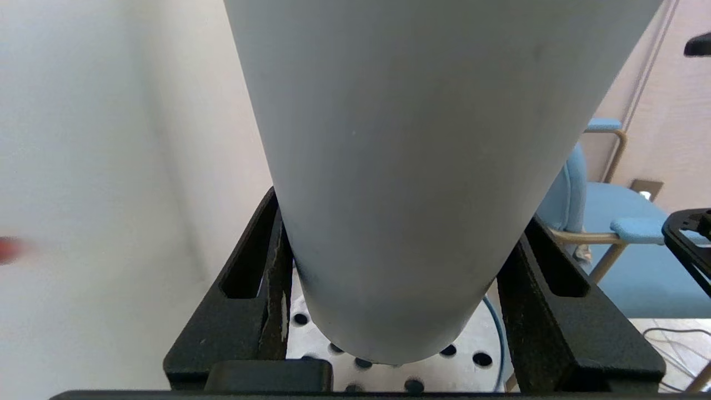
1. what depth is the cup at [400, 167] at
Approx. 5.4 centimetres.
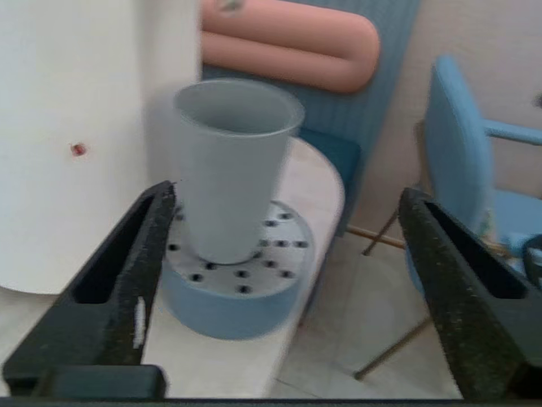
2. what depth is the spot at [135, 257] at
Approx. 8.9 centimetres.
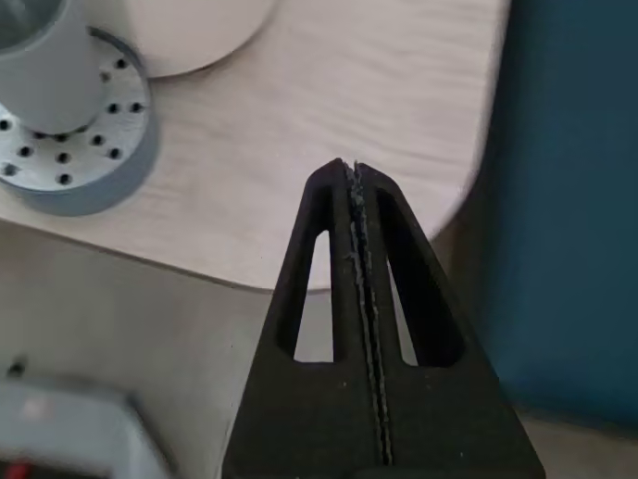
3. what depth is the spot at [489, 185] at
Approx. 81.9 centimetres.
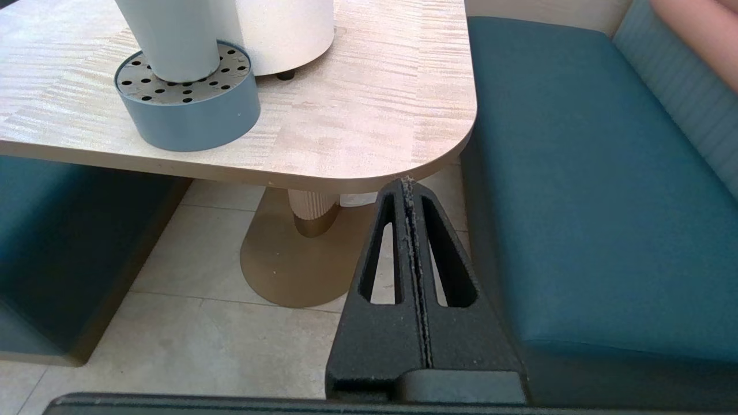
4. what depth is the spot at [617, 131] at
Approx. 85.2 centimetres.
